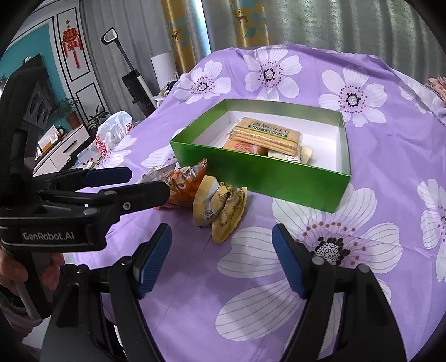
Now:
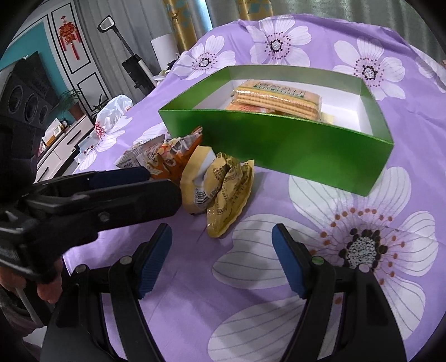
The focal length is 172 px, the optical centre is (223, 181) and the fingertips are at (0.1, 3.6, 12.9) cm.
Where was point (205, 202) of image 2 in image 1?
[211, 218]
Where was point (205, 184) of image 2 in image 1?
[212, 204]
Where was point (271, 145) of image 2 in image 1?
[260, 175]
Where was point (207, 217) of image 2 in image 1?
[212, 228]
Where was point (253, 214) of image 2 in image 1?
[245, 227]
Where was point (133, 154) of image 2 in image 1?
[150, 177]
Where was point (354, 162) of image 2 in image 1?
[322, 188]
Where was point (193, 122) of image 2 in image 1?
[198, 153]
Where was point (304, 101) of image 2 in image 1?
[287, 141]
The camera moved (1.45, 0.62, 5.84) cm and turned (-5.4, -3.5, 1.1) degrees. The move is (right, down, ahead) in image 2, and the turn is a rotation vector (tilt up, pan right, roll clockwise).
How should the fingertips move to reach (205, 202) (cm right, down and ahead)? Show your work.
Match in image 1: (211, 218)
Lens distortion: small
Without the rotation = (211, 218) rotated by (5.4, 3.5, -1.1) degrees = (222, 201)
Shift in x = 222 - 205 = 17 px
Pixels from centre = 222 - 223 = -1 px
Depth = (focal length × move right - pixels from centre × move ahead) / shift = (172 × 1.45 - (-1) × 5.84) / 17 = (249.4 - (-5.84)) / 17 = 255.24 / 17 = 15.0 cm
Right of the camera = (x - centre x) × depth / focal length = (205 - 223) × 15.0 / 172 = -1.6 cm
Down from the camera = (y - centre y) × depth / focal length = (202 - 181) × 15.0 / 172 = 1.8 cm
Offset = (right, down, depth) - fingertips = (-1.6, 1.8, 15.0) - (0.1, 3.6, 12.9) = (-1.7, -1.8, 2.1) cm
If I closed now, would that point be between the fingertips? no
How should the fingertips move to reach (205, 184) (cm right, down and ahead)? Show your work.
Match in image 1: (212, 204)
Lens distortion: small
Without the rotation = (212, 204) rotated by (5.4, 3.5, -1.1) degrees = (223, 188)
Shift in x = 223 - 205 = 18 px
Pixels from centre = 223 - 223 = 0 px
Depth = (focal length × move right - pixels from centre × move ahead) / shift = (172 × 1.45 - 0 × 5.84) / 18 = (249.4 - 0) / 18 = 249.4 / 18 = 13.9 cm
Right of the camera = (x - centre x) × depth / focal length = (205 - 223) × 13.9 / 172 = -1.5 cm
Down from the camera = (y - centre y) × depth / focal length = (184 - 181) × 13.9 / 172 = 0.2 cm
Offset = (right, down, depth) - fingertips = (-1.5, 0.2, 13.9) - (0.1, 3.6, 12.9) = (-1.6, -3.4, 1.0) cm
If I closed now, would that point be between the fingertips? no
